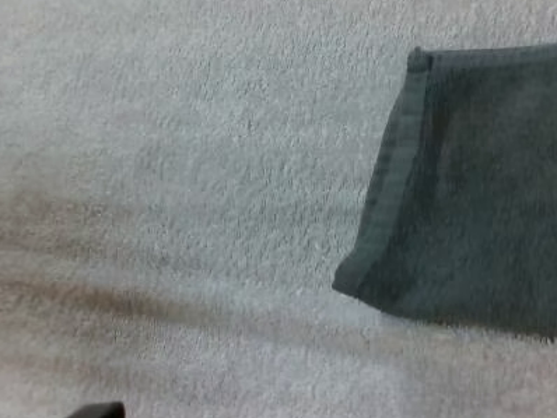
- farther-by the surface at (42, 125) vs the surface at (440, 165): 0.180 meters
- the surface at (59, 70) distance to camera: 0.646 meters
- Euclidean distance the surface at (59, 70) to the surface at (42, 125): 0.043 meters
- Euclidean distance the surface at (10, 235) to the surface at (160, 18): 0.188 meters
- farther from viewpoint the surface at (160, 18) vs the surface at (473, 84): the surface at (160, 18)
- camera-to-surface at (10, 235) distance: 0.622 meters
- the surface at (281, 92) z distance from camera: 0.530 meters
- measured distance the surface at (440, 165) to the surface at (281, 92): 0.122 meters
